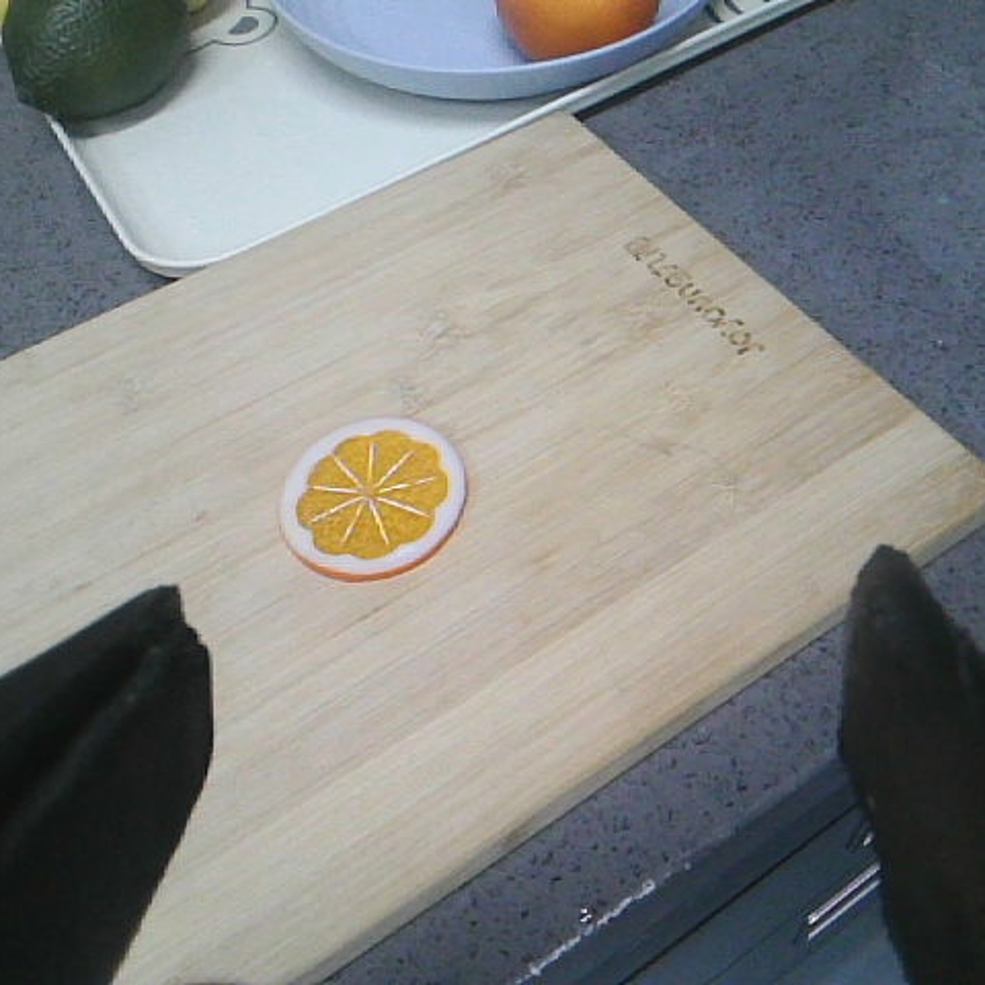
Is the orange at (372, 503) a place that the plate at (450, 50) reaches by moving closer to the camera or farther from the camera? Closer
In the wrist camera image, which vertical direction is the orange at (372, 503) from the plate at (450, 50)? Reply with down or up. Down
Given a 20 mm finger opening, is the orange at (372, 503) narrow enough? Nope
